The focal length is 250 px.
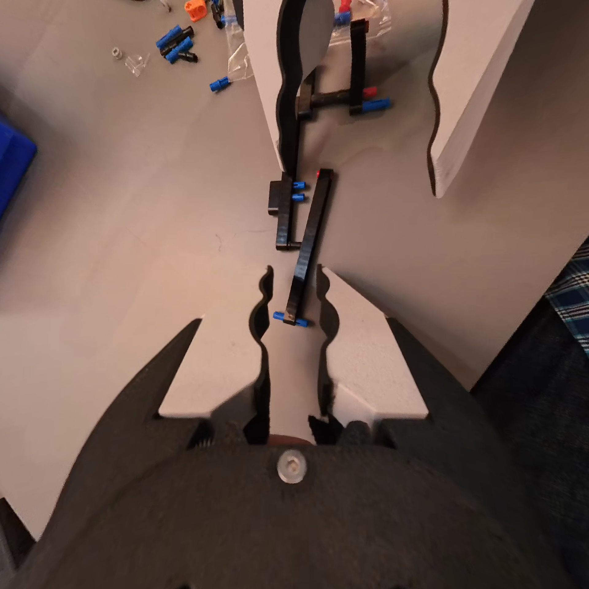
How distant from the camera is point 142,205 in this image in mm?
205

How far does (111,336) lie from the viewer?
0.209 meters

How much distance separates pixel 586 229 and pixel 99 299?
0.333m

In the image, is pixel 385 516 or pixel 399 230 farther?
pixel 399 230

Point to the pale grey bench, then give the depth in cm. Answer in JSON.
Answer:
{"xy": [127, 223], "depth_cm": 20.8}

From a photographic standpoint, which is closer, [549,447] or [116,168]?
[549,447]

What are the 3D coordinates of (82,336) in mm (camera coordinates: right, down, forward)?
(-187, 37, 218)

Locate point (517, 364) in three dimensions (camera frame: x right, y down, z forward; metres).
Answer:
(0.132, 0.042, 0.147)

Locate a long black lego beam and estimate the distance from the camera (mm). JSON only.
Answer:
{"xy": [310, 245], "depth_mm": 160}

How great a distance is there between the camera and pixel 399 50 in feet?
0.507

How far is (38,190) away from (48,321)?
127 mm

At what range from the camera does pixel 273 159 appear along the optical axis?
0.575ft

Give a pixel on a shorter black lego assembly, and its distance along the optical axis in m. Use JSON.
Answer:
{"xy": [283, 213], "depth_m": 0.165}

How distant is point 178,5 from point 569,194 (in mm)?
309

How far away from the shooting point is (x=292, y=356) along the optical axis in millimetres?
167

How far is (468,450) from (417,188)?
0.141m

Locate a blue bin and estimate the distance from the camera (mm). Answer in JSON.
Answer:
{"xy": [13, 159], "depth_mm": 226}

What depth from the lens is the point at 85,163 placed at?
0.223 metres

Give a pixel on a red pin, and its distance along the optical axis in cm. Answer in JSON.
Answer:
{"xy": [318, 173], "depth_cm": 16.4}

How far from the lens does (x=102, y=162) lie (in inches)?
8.60

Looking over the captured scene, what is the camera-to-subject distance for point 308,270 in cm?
16.5

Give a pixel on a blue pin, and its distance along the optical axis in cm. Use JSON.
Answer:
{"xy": [301, 322], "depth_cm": 15.9}

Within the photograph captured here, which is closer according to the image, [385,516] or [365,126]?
[385,516]
